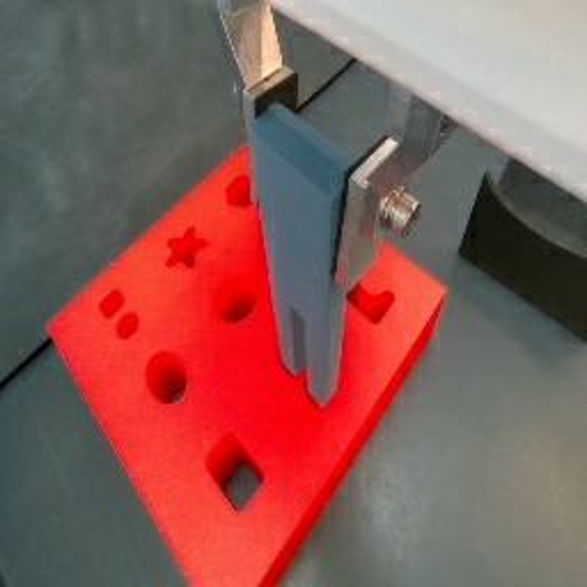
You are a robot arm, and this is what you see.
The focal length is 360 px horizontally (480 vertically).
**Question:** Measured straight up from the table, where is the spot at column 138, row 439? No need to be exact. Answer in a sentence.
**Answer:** Measured up from the table, the spot at column 138, row 439 is at 2 inches.

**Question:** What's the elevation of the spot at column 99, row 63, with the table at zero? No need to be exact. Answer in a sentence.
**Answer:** Measured up from the table, the spot at column 99, row 63 is at 4 inches.

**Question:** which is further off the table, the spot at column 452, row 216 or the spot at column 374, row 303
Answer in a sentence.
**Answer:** The one that's higher is the spot at column 374, row 303.

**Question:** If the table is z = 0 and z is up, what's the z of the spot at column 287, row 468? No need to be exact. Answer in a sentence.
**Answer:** Measured up from the table, the spot at column 287, row 468 is at 2 inches.

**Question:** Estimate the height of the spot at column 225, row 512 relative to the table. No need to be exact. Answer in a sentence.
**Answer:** Relative to the table, the height of the spot at column 225, row 512 is 2 inches.

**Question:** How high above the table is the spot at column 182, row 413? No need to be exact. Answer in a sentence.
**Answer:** Measured up from the table, the spot at column 182, row 413 is at 2 inches.

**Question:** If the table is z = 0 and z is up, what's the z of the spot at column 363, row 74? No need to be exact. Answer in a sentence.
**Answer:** The spot at column 363, row 74 is 0 inches above the table.

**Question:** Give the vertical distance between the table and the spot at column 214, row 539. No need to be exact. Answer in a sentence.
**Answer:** Measured up from the table, the spot at column 214, row 539 is at 2 inches.

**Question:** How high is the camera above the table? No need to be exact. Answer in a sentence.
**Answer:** The lens's height over the table is 11 inches.

